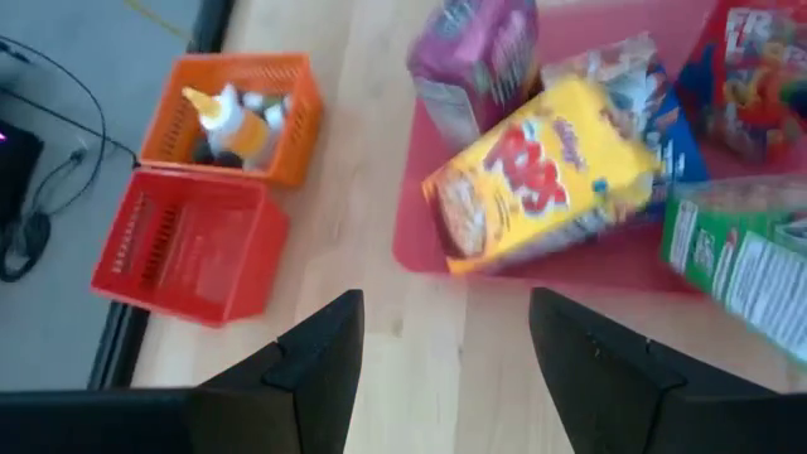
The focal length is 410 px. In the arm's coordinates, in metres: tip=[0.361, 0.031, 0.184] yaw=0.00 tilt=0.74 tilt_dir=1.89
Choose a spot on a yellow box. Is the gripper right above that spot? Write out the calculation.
Yellow box: pixel (550, 180)
Going straight down, the gripper lands at: (500, 348)
Error right in the image ~ 0.040 m
Error up in the image ~ 0.083 m
Image right, in the arm's axes = (cos(yaw), sin(yaw)) = (cos(0.00), sin(0.00)) = (1.000, 0.000)
Image up, in the arm's axes = (-sin(yaw), cos(yaw)) = (0.000, 1.000)
Move = error right * image right + error up * image up = 0.040 * (1.000, 0.000) + 0.083 * (0.000, 1.000) = (0.040, 0.083) m
New position = tip + move = (0.361, 0.031) + (0.040, 0.083) = (0.401, 0.114) m
Distance to move = sqrt(0.040**2 + 0.083**2) = 0.092 m
Lined up (within 0.02 m)? 0.092 >= 0.02, so no
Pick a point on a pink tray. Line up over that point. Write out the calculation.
Pink tray: pixel (614, 262)
Going straight down, the gripper lands at: (500, 348)
Error right in the image ~ 0.080 m
Error up in the image ~ 0.053 m
Image right, in the arm's axes = (cos(yaw), sin(yaw)) = (cos(0.00), sin(0.00)) = (1.000, 0.000)
Image up, in the arm's axes = (-sin(yaw), cos(yaw)) = (0.000, 1.000)
Move = error right * image right + error up * image up = 0.080 * (1.000, 0.000) + 0.053 * (0.000, 1.000) = (0.080, 0.053) m
New position = tip + move = (0.361, 0.031) + (0.080, 0.053) = (0.441, 0.084) m
Distance to move = sqrt(0.080**2 + 0.053**2) = 0.096 m
Already lined up (within 0.02 m)? 0.096 >= 0.02, so no
